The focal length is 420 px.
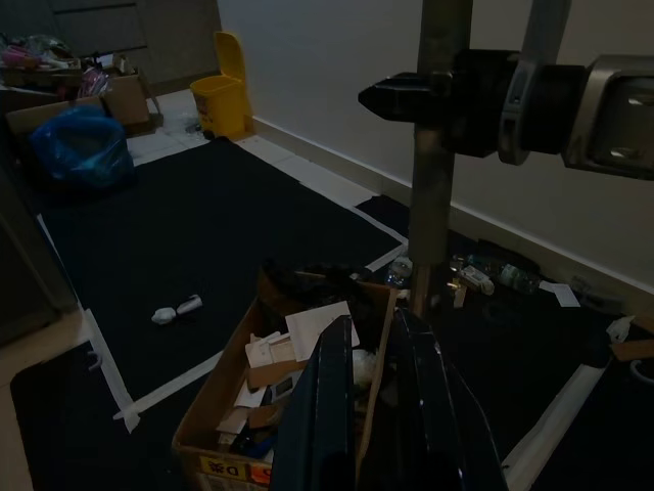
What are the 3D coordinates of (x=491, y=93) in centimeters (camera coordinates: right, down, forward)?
(10.1, -9.4, 25.6)

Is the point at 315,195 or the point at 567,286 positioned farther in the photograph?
the point at 315,195

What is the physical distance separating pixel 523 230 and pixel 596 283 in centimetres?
20.2

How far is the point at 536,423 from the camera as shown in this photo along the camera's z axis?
2.357ft

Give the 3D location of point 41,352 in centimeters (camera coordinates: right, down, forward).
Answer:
(-61.8, 23.2, 88.4)

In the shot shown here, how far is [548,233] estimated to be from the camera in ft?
3.27

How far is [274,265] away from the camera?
0.78 meters

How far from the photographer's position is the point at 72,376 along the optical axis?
0.83 meters

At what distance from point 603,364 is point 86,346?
42.08 inches

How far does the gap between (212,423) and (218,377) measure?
0.07 meters

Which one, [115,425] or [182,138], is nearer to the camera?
[115,425]

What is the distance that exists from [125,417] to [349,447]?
833 millimetres

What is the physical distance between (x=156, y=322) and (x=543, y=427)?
2.624 feet

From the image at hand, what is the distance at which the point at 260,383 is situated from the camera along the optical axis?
0.69 m

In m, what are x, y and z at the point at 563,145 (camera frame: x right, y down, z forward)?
(0.138, -0.058, 0.242)

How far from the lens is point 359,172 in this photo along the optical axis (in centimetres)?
140.6

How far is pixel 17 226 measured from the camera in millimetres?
812

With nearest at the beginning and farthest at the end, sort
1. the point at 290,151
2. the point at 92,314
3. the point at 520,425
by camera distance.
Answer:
the point at 520,425 < the point at 92,314 < the point at 290,151

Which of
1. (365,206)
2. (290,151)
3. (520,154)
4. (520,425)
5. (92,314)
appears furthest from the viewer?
(290,151)

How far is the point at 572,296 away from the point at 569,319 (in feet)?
0.26

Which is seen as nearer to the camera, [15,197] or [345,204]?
[15,197]

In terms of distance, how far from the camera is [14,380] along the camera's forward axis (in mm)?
834

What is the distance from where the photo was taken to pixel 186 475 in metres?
0.59
